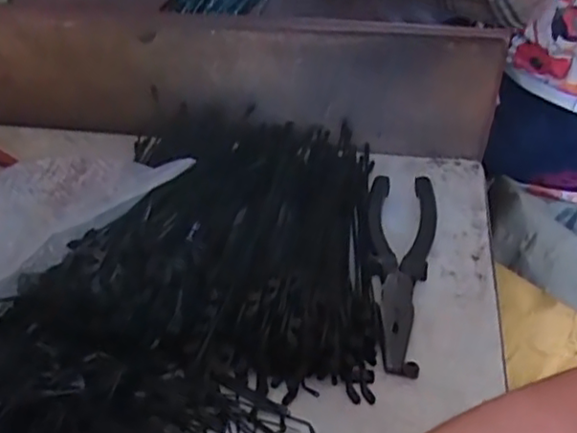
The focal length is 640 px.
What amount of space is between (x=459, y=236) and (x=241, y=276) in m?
0.178

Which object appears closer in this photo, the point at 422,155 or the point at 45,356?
the point at 45,356

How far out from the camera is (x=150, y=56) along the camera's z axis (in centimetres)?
56.2

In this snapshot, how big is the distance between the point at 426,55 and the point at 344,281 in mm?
212

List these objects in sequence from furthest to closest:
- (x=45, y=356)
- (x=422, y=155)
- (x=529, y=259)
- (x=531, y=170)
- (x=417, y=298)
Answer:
(x=531, y=170), (x=529, y=259), (x=422, y=155), (x=417, y=298), (x=45, y=356)

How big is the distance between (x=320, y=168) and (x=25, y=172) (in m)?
0.232

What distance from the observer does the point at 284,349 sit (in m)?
0.397

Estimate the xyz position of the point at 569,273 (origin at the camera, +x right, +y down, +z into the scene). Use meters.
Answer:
(0.330, 0.067, 0.749)

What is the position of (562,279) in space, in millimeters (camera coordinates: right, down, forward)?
(321, 74, 750)

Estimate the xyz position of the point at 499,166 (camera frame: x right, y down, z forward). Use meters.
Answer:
(0.310, -0.074, 0.941)

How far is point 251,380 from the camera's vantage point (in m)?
0.399

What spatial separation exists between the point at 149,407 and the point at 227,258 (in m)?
0.114

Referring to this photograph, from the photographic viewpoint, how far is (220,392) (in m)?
0.390

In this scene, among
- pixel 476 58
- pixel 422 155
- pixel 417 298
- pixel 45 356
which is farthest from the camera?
pixel 422 155

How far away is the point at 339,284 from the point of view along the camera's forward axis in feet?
1.456

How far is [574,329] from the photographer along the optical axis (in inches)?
30.37

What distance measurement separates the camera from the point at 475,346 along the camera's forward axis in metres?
0.419

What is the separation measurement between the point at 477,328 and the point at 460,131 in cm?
20.5

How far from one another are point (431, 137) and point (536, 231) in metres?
0.267

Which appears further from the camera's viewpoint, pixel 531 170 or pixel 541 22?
pixel 531 170

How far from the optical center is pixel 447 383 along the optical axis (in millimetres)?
396

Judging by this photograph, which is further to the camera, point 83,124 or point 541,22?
point 541,22

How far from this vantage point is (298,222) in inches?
19.25
